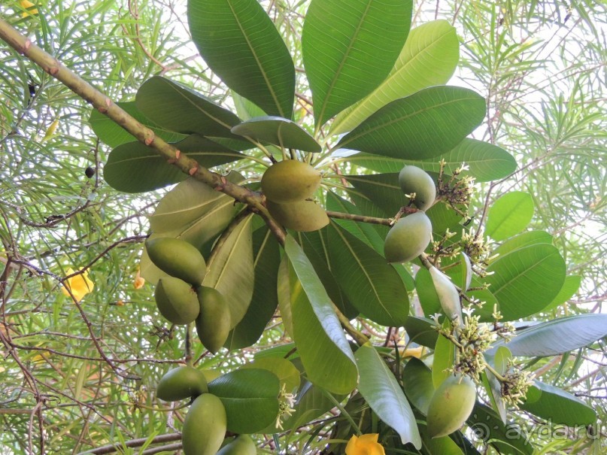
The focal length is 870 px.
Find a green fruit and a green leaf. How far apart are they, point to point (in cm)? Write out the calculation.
Green fruit: at (213, 319), depth ≈ 79.0 cm
Green leaf: at (453, 159), depth ≈ 96.0 cm
Difference in the image plane ≈ 29.6 cm
Depth difference = 96.0 - 79.0 = 17.0 cm
Total distance = √(difference in the image plane² + depth difference²) = √(29.6² + 17.0²) = 34.1 cm
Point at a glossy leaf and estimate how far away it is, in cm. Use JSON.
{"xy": [319, 329], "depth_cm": 74.7}
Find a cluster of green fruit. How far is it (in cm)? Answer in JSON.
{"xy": [189, 292], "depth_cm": 78.0}
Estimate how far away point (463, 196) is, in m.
0.836
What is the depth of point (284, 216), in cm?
83.4
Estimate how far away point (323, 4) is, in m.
0.830
